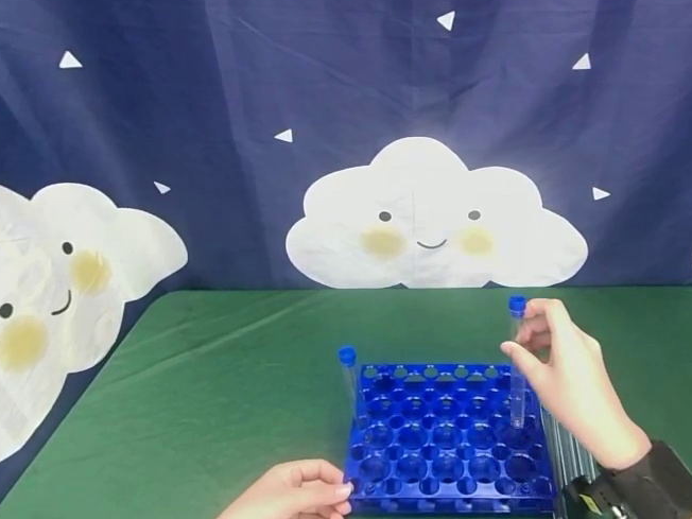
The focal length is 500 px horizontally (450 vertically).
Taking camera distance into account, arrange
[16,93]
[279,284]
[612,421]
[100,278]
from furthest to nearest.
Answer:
[279,284]
[100,278]
[16,93]
[612,421]

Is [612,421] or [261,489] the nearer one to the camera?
[612,421]

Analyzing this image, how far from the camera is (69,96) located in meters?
0.680

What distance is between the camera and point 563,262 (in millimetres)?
724

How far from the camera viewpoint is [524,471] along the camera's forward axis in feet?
1.605

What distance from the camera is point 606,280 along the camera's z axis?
734 millimetres

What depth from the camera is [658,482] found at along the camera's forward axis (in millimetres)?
332

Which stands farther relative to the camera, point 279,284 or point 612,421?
point 279,284

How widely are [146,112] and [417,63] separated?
361 millimetres

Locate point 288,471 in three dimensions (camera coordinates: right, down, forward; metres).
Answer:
(-0.053, 0.227, 0.515)

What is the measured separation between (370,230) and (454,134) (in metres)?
0.209

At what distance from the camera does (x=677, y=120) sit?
56.6 centimetres

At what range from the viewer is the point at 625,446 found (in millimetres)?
357

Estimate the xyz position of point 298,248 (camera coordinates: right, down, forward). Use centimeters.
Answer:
(-7.2, -1.9, 79.4)

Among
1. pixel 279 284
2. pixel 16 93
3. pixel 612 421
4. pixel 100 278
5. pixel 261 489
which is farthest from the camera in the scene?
pixel 279 284

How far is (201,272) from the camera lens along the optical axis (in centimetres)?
87.8

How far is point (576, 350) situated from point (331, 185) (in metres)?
0.440

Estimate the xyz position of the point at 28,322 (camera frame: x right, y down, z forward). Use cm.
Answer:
(-36.2, 7.9, 65.4)

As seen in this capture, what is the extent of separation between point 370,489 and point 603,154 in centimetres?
52.3

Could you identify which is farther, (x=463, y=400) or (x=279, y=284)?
(x=279, y=284)

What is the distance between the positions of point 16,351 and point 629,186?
0.789 metres

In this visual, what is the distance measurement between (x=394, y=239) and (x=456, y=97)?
0.257 metres

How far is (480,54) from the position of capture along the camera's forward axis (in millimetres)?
562
